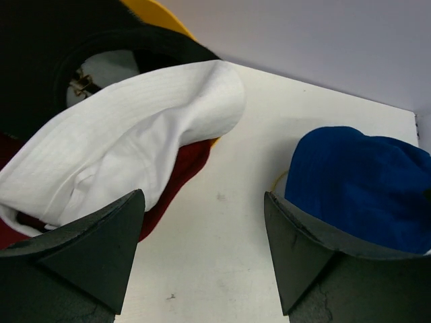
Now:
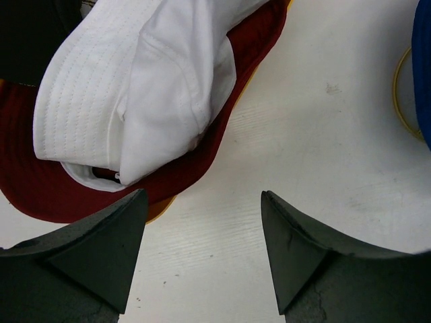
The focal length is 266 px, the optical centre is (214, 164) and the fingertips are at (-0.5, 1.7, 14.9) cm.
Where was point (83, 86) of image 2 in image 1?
[59, 151]
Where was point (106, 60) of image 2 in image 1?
[83, 137]
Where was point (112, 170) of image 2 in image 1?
[42, 221]
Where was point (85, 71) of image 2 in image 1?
[65, 141]
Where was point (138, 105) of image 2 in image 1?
[106, 180]
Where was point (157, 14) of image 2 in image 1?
[142, 130]
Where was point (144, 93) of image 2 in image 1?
[113, 173]
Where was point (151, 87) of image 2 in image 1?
[120, 171]
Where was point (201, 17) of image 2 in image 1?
[172, 145]
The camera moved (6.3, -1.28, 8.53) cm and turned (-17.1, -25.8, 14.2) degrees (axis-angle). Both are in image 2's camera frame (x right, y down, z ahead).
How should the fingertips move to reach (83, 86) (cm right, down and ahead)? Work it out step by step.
In image 1: (59, 151)
Lens distortion: small
With the camera's turn undone = (59, 151) rotated by (17.1, 25.8, -14.2) degrees = (182, 97)
Shift in x = 182 - 83 = 99 px
Pixels from centre = 182 - 214 = -32 px
Depth = (focal length * move right - pixels from centre * move ahead) / shift = (266 * 6.3 - (-32) * 8.53) / 99 = (1675.8 - (-272.96)) / 99 = 1948.76 / 99 = 19.7 cm
Right of the camera ≈ -9.8 cm
Down from the camera ≈ -5.9 cm
From the fingertips = (right, down, depth) - fingertips = (-9.8, -5.9, 19.7) - (-0.5, 1.7, 14.9) = (-9.3, -7.6, 4.8) cm
Between the fingers? no
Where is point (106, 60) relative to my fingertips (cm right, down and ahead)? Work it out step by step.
In image 1: (83, 137)
Lens distortion: small
With the camera's turn undone = (83, 137) rotated by (17.1, 25.8, -14.2) degrees = (196, 77)
Shift in x = 196 - 106 = 90 px
Pixels from centre = 196 - 214 = -18 px
Depth = (focal length * move right - pixels from centre * move ahead) / shift = (266 * 6.3 - (-18) * 8.53) / 90 = (1675.8 - (-153.54)) / 90 = 1829.34 / 90 = 20.3 cm
Right of the camera ≈ -8.3 cm
Down from the camera ≈ -8.1 cm
From the fingertips = (right, down, depth) - fingertips = (-8.3, -8.1, 20.3) - (-0.5, 1.7, 14.9) = (-7.8, -9.8, 5.4) cm
Between the fingers? no
